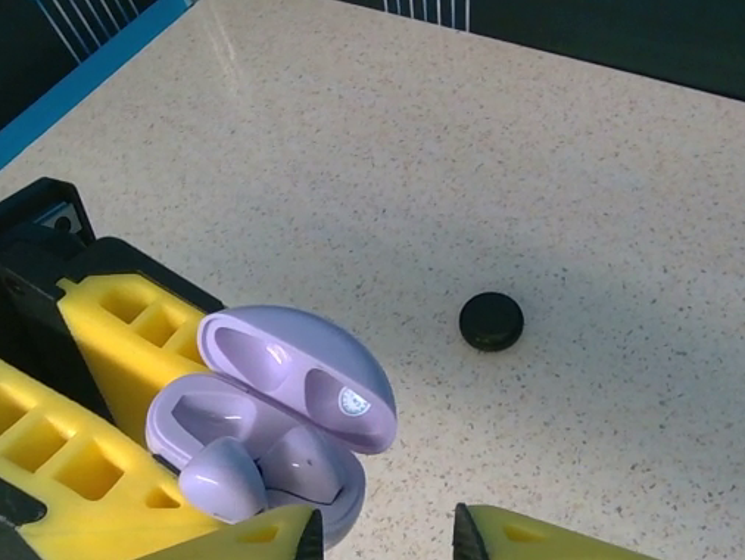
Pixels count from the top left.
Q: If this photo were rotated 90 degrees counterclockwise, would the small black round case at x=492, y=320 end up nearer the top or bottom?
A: Top.
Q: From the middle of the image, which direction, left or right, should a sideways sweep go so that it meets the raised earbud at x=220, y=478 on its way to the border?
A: Left.
